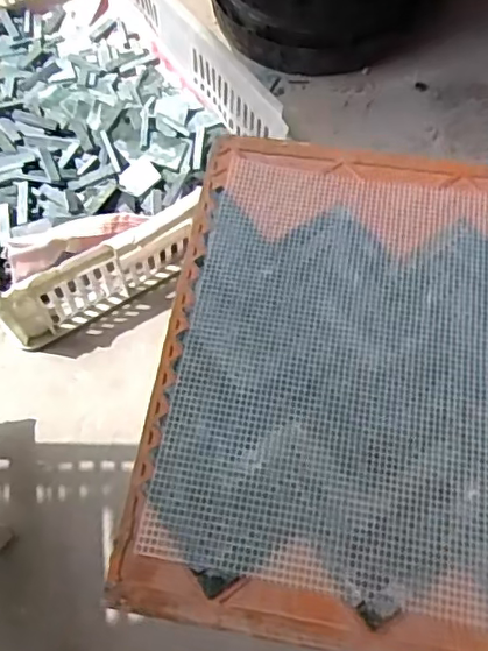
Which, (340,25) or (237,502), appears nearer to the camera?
(237,502)

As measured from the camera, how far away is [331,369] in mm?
463

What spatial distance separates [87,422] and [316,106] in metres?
0.543

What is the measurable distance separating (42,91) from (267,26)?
0.323m

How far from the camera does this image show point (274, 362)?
464 millimetres

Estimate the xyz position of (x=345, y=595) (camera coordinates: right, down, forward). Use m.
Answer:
(0.057, 0.153, 0.411)

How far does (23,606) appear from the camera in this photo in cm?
70.8

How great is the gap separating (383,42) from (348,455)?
0.737 m

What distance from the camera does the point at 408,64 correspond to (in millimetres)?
993

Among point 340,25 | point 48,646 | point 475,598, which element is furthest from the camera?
point 340,25

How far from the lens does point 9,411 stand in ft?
2.579

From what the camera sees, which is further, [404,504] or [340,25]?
[340,25]

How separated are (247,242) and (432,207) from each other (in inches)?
5.52

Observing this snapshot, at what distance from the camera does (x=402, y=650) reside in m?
0.405

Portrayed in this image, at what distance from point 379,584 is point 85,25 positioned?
88.1 centimetres

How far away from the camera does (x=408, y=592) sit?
1.348 feet

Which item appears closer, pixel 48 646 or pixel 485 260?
pixel 485 260

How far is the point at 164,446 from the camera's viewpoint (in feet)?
1.440

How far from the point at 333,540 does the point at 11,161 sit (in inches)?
23.75

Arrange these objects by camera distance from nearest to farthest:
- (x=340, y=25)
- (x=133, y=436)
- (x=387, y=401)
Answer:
(x=387, y=401) → (x=133, y=436) → (x=340, y=25)

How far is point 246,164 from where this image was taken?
0.528 meters

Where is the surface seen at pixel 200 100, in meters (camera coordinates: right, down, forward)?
(-0.058, -0.304, 0.911)

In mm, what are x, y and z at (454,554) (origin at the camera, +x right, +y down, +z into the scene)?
(122, 132, 419)
